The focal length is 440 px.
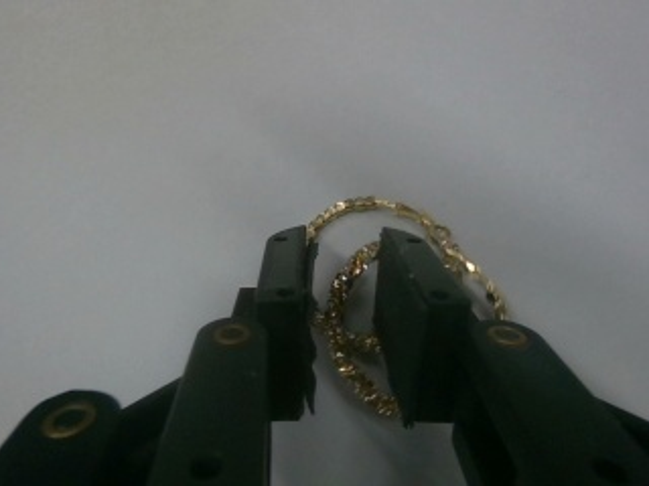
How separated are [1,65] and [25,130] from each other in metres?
0.037

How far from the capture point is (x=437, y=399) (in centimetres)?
7.7

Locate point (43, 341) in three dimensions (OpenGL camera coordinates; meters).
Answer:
(-0.078, -0.027, -0.118)

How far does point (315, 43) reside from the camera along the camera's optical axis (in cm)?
15.5

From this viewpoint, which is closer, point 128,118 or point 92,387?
point 92,387

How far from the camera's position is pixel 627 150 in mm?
131

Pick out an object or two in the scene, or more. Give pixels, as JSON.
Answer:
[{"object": "gold chain bracelet", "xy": [378, 207]}]

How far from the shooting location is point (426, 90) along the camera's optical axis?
144 millimetres

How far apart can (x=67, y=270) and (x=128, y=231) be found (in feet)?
0.068

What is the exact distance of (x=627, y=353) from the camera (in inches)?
4.29

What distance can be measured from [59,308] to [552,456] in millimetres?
124

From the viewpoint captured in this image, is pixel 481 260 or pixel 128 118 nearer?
pixel 481 260

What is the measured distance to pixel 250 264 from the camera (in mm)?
123

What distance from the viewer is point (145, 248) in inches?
5.02

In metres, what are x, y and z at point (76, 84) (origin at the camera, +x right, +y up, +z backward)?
(-0.091, 0.058, -0.155)

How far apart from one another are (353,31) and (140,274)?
0.110 metres

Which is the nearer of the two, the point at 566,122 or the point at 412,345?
the point at 412,345

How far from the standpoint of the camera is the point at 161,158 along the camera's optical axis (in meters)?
0.140
